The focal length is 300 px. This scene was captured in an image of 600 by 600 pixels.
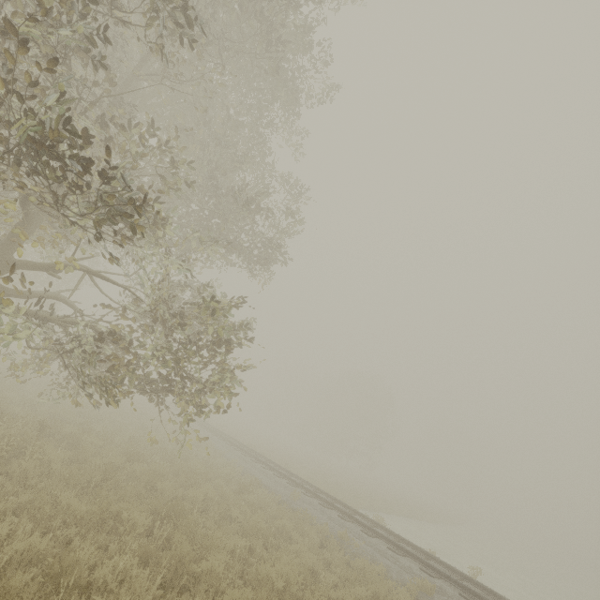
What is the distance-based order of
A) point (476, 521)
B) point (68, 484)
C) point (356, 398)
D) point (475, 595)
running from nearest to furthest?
point (68, 484) → point (475, 595) → point (356, 398) → point (476, 521)

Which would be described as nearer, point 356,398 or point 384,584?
point 384,584

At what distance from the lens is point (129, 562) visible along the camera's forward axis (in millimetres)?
4777

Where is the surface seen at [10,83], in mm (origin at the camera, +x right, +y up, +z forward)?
(-3412, 2549, 3539)

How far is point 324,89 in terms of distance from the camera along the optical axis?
10.3 meters

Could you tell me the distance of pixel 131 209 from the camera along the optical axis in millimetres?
5656

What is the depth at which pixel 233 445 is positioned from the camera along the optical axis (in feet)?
68.5

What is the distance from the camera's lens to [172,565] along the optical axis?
5.35 m

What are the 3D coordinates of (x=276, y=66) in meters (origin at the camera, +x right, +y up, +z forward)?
(-0.67, 6.60, 8.47)

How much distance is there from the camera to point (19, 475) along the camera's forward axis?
614 centimetres

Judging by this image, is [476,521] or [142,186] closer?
[142,186]

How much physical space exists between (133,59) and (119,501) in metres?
12.5

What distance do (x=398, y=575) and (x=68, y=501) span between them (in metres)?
9.09

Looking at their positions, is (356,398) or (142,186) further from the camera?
(356,398)

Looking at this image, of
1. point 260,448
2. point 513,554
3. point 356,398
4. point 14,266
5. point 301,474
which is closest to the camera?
point 14,266

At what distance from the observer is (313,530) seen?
1018 cm

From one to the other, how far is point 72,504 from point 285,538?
6163 mm

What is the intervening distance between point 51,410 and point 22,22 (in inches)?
520

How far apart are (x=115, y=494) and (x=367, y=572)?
6.71 meters

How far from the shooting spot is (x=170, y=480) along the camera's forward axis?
32.8 feet

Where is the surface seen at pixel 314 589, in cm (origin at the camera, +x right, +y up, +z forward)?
(31, -615, 638)
